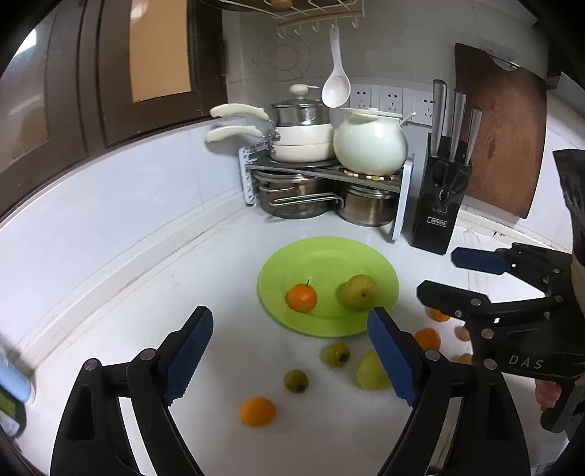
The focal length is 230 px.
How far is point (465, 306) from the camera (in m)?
0.10
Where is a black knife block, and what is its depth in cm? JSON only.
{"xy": [441, 204], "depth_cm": 35.4}
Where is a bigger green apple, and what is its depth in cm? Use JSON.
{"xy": [371, 371], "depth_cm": 19.6}
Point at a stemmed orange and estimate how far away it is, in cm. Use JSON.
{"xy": [301, 297], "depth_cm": 29.4}
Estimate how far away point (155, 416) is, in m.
0.04
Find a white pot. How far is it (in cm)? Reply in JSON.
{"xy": [369, 146], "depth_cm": 35.5}
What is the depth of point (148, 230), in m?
0.40
